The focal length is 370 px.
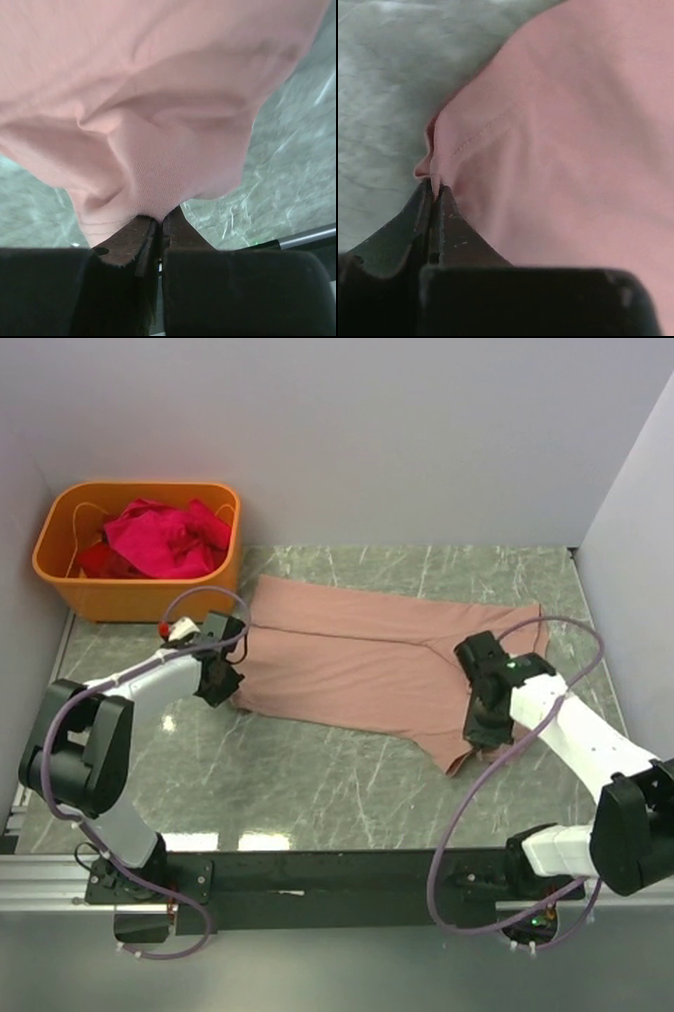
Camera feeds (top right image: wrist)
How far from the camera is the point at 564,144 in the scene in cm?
17.7

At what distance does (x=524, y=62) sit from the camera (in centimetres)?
15.7

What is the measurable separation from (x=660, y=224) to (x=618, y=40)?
10.5 centimetres

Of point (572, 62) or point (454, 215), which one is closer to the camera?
point (454, 215)

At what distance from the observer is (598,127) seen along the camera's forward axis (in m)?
0.179

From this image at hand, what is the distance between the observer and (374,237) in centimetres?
8.8

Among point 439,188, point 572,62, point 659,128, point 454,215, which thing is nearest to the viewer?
point 454,215

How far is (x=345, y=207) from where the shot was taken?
15.8 cm

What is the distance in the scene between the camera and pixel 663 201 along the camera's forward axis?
0.209 meters

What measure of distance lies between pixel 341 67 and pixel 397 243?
0.084 m

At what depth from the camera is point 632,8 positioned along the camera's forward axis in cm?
16.1

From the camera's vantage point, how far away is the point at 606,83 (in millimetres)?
170

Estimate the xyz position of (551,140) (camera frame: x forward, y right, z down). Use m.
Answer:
(0.174, 0.020, -0.013)

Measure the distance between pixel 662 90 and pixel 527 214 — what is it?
84 mm

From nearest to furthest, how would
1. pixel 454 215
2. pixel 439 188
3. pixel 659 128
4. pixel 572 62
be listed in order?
pixel 454 215
pixel 439 188
pixel 572 62
pixel 659 128

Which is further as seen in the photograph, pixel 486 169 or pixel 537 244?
pixel 537 244

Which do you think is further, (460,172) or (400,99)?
(460,172)

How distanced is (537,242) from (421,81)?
10.1 cm

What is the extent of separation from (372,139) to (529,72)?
2.83 inches

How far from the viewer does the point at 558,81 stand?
0.164 meters

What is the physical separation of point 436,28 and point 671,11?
10.2 cm

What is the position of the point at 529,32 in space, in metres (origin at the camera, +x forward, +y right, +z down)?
(0.152, 0.010, -0.056)

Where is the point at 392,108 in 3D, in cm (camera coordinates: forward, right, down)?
(14.7, -4.6, -2.4)
